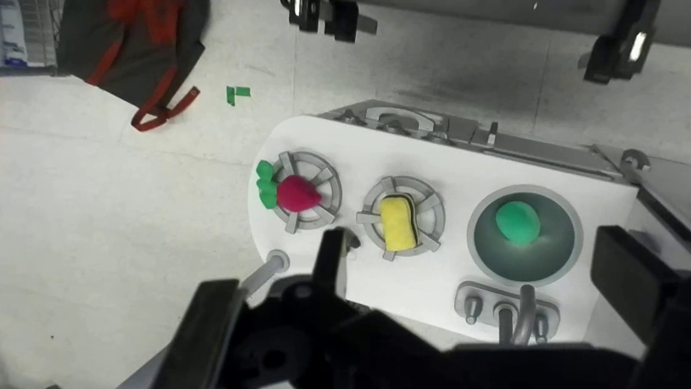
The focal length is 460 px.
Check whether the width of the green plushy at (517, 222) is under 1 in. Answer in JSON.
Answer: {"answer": false}
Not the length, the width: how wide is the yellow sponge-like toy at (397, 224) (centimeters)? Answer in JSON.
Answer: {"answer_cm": 4.6}
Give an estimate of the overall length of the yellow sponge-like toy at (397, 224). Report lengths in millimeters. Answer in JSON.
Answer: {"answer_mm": 82}
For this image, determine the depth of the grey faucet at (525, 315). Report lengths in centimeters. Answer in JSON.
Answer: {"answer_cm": 54.2}
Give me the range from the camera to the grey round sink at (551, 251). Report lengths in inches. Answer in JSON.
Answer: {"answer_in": 26.3}
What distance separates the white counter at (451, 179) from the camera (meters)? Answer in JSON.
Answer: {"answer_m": 0.681}
